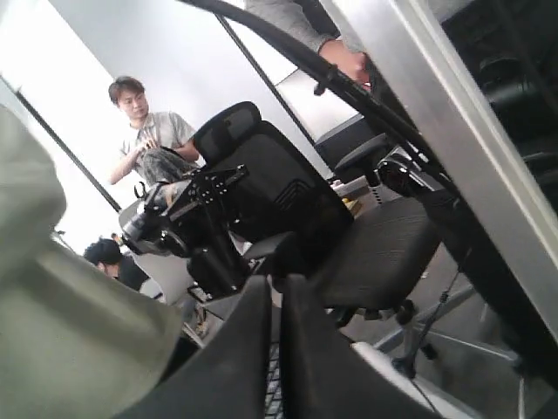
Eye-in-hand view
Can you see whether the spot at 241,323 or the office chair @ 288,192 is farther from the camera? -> The office chair @ 288,192
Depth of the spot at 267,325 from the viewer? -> 90 mm
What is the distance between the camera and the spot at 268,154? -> 1140 mm
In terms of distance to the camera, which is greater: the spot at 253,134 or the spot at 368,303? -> The spot at 253,134
